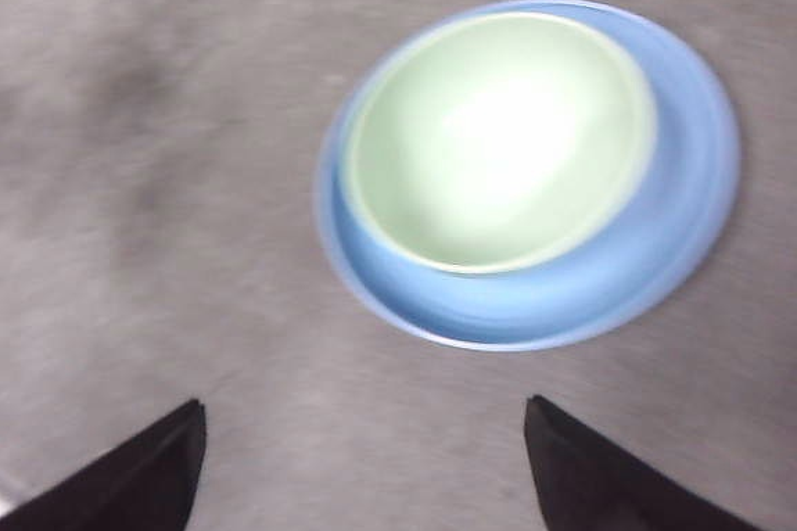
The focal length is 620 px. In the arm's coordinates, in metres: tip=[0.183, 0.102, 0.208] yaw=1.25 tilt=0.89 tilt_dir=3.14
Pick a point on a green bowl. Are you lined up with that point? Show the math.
Green bowl: at (502, 137)
Going straight down, the gripper lands at: (511, 508)
Gap right in the picture ~ 0.016 m
Gap up in the picture ~ 0.190 m
Picture right, in the arm's axes = (cos(yaw), sin(yaw)) = (cos(1.25), sin(1.25)) = (0.315, 0.949)
Picture up, in the arm's axes = (-sin(yaw), cos(yaw)) = (-0.949, 0.315)
Move = gap right * picture right + gap up * picture up = 0.016 * (0.315, 0.949) + 0.190 * (-0.949, 0.315) = (-0.175, 0.075) m
Goal = tip + move = (0.183, 0.102) + (-0.175, 0.075) = (0.008, 0.177) m
Length of the move = sqrt((-0.175)**2 + 0.075**2) = 0.190 m
Lined up (within 0.02 m)? 0.190 >= 0.02, so no
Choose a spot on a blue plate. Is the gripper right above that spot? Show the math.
Blue plate: at (570, 298)
Going straight down, the gripper lands at: (511, 508)
Gap right in the picture ~ 0.038 m
Gap up in the picture ~ 0.094 m
Picture right, in the arm's axes = (cos(yaw), sin(yaw)) = (cos(1.25), sin(1.25)) = (0.315, 0.949)
Picture up, in the arm's axes = (-sin(yaw), cos(yaw)) = (-0.949, 0.315)
Move = gap right * picture right + gap up * picture up = 0.038 * (0.315, 0.949) + 0.094 * (-0.949, 0.315) = (-0.077, 0.066) m
Goal = tip + move = (0.183, 0.102) + (-0.077, 0.066) = (0.106, 0.168) m
Length of the move = sqrt((-0.077)**2 + 0.066**2) = 0.101 m
Lined up (within 0.02 m)? 0.101 >= 0.02, so no
